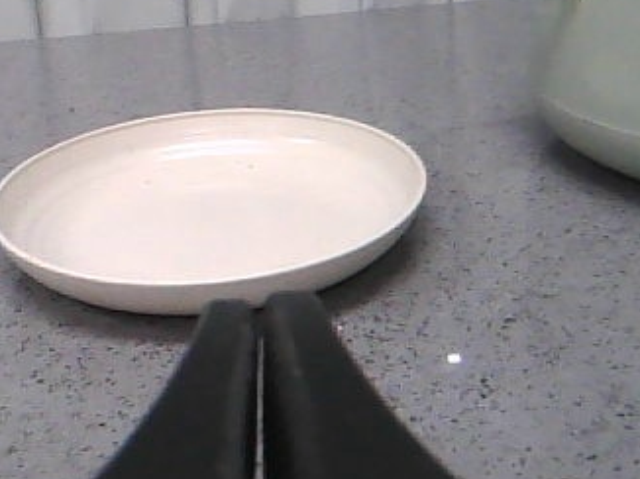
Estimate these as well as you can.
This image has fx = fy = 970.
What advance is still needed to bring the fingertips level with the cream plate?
12.2 inches
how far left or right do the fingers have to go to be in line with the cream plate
left 1.3 inches
